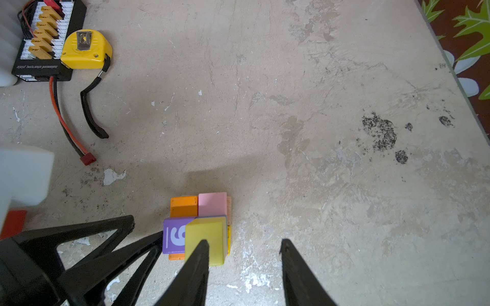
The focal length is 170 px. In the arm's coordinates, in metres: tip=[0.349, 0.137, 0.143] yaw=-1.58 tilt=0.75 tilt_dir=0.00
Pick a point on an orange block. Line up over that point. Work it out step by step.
Orange block: pixel (182, 204)
Going straight down, the gripper lands at: (243, 224)
Error right in the image ≈ -0.063 m
Error up in the image ≈ 0.023 m
Image right, in the arm's axes = (cos(yaw), sin(yaw)) = (cos(-1.58), sin(-1.58)) = (-0.009, -1.000)
Image up, in the arm's axes = (-sin(yaw), cos(yaw)) = (1.000, -0.009)
Move = error right · image right + error up · image up = -0.063 · (-0.009, -1.000) + 0.023 · (1.000, -0.009) = (0.024, 0.063) m
New position = tip + move = (0.349, 0.137) + (0.024, 0.063) = (0.373, 0.200) m
Distance to move = √(0.024² + 0.063²) = 0.067 m
Lined up already (within 0.02 m)? 0.067 ≥ 0.02, so no
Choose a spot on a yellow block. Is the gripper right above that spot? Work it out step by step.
Yellow block: pixel (208, 228)
Going straight down, the gripper lands at: (243, 224)
Error right in the image ≈ -0.027 m
Error up in the image ≈ 0.006 m (as if seen from straight overhead; perspective puts the point's pixel below the landing spot)
Image right, in the arm's axes = (cos(yaw), sin(yaw)) = (cos(-1.58), sin(-1.58)) = (-0.009, -1.000)
Image up, in the arm's axes = (-sin(yaw), cos(yaw)) = (1.000, -0.009)
Move = error right · image right + error up · image up = -0.027 · (-0.009, -1.000) + 0.006 · (1.000, -0.009) = (0.006, 0.027) m
New position = tip + move = (0.349, 0.137) + (0.006, 0.027) = (0.355, 0.164) m
Distance to move = √(0.006² + 0.027²) = 0.028 m
Lined up (within 0.02 m)? 0.028 ≥ 0.02, so no
